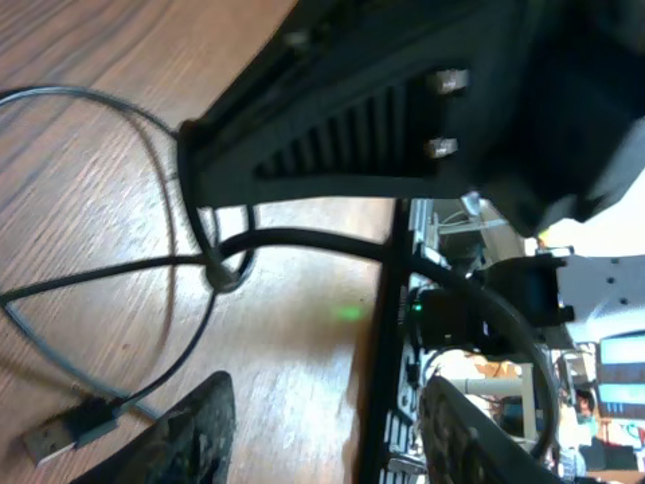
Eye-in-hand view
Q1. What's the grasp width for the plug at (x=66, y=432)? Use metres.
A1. 0.015m.

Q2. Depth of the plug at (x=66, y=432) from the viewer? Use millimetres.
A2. 166mm.

